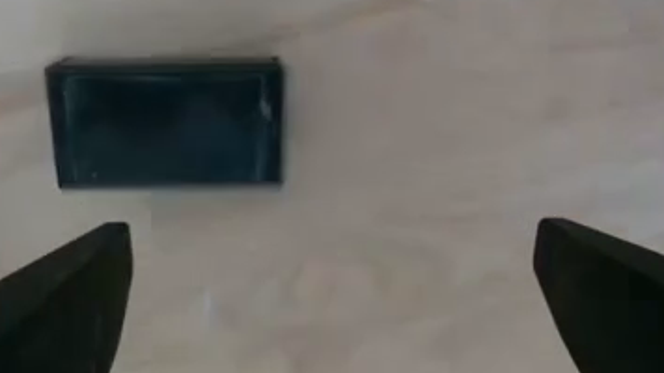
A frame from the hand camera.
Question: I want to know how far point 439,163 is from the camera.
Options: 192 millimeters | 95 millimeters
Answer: 192 millimeters

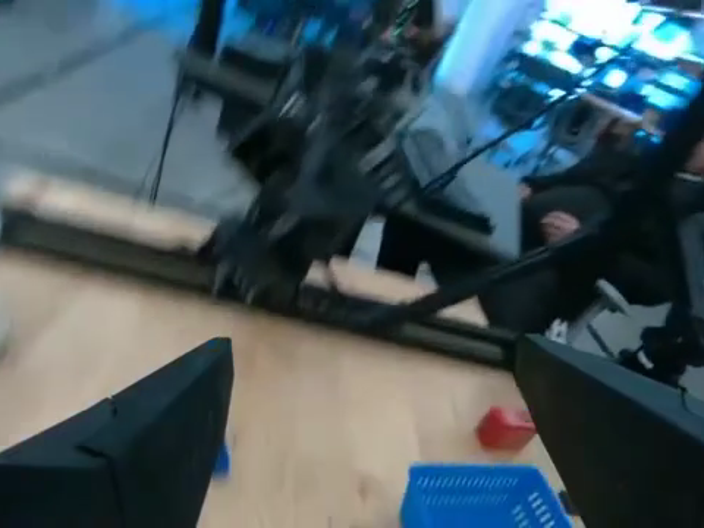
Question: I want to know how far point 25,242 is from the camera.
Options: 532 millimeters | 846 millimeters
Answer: 532 millimeters

